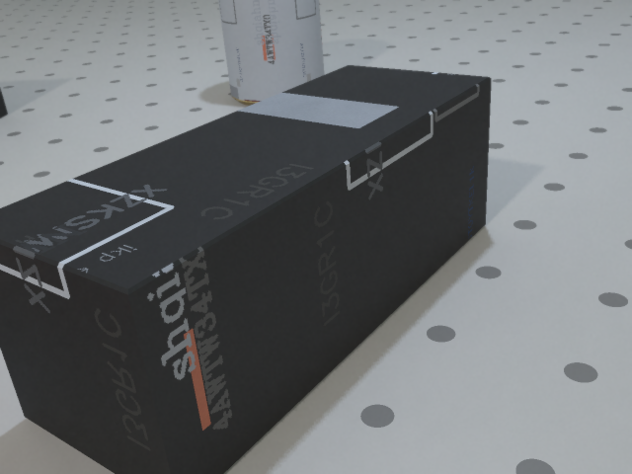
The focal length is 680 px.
Depth reading at the box at 235,264? Answer: About 17.0 cm.
Depth reading at the spot at pixel 222,155? Answer: About 21.5 cm.
Depth reading at the spot at pixel 129,18? Answer: About 97.2 cm.
Depth reading at the spot at pixel 604,125? Answer: About 41.2 cm.
Depth reading at the spot at pixel 617,219? Answer: About 30.1 cm.
